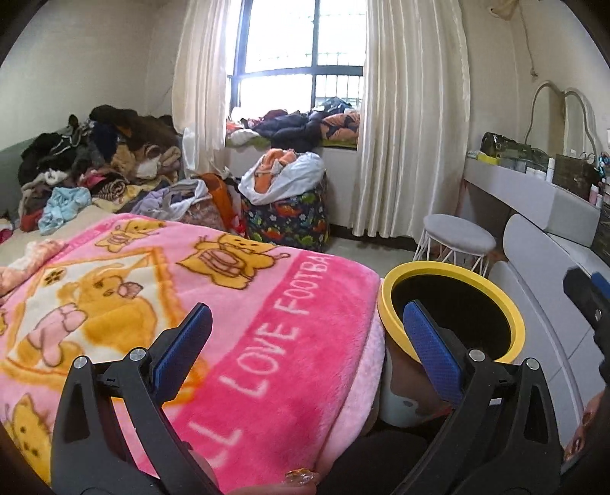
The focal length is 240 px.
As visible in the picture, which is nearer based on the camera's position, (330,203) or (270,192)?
(270,192)

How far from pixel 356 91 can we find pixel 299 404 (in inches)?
94.80

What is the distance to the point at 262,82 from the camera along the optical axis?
6.868ft

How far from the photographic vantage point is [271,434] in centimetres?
16.2

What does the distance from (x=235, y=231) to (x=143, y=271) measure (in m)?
1.409

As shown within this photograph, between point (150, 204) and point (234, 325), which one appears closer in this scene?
point (234, 325)

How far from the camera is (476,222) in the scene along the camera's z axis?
1255 mm

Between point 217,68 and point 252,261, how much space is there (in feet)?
5.647

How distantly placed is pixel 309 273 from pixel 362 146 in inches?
43.15

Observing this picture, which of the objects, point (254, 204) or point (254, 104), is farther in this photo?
point (254, 104)

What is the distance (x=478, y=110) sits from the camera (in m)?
1.020

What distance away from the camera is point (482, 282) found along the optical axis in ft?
1.193

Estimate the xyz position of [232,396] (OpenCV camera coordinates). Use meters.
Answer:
(-0.075, 0.160, 0.196)

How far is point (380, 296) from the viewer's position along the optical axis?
0.331m

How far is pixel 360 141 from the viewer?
4.193ft

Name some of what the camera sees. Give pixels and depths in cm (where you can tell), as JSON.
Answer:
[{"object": "bin", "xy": [507, 305]}, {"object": "blanket", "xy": [267, 305], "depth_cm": 34.3}, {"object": "grey round stool", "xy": [458, 236], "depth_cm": 77.8}, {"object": "white vanity worktop", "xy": [534, 190]}, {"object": "cream curtains", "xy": [412, 114], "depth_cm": 114.0}, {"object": "dinosaur-print bag", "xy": [290, 221], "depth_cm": 128.7}]

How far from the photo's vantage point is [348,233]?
1.668 meters

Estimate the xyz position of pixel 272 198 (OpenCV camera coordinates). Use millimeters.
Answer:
(-169, -229, 1219)
